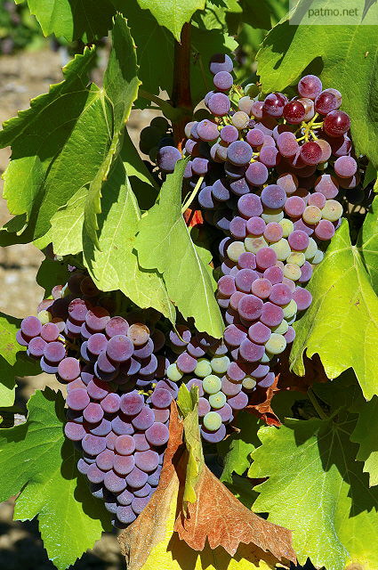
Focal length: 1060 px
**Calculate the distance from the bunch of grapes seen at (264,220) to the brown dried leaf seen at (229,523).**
186 mm

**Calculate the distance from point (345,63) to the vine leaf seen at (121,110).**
151 mm

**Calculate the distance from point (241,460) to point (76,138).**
243 mm

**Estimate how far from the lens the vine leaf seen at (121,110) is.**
607 mm

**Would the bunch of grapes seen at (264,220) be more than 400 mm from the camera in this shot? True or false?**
true

